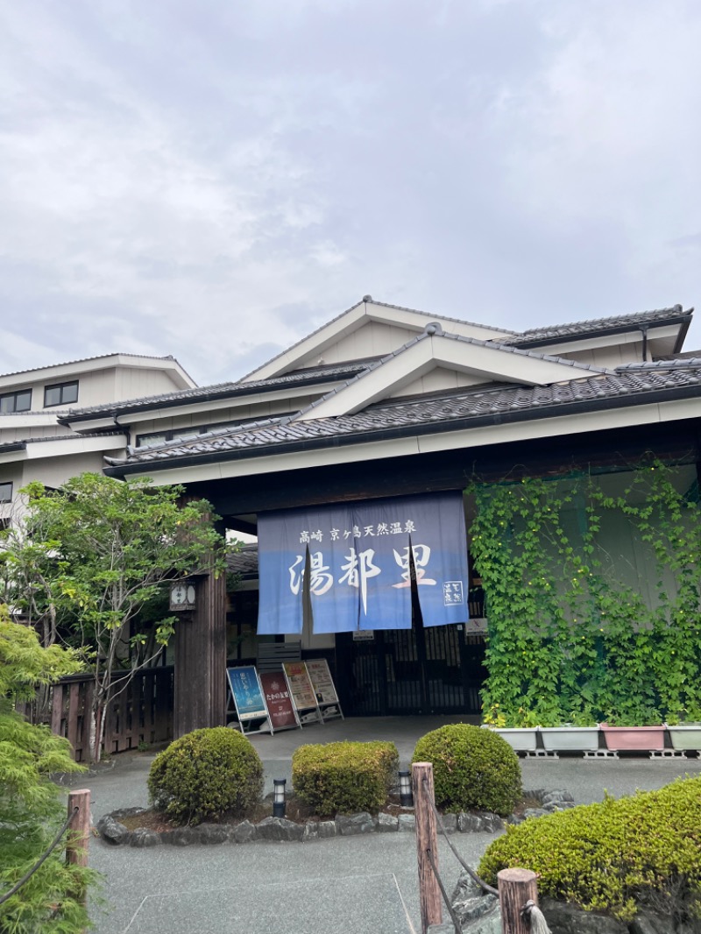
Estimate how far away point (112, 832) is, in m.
5.828
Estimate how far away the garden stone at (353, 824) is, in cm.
567.6
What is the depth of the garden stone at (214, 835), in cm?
564.1
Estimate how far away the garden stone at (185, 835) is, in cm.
565.2
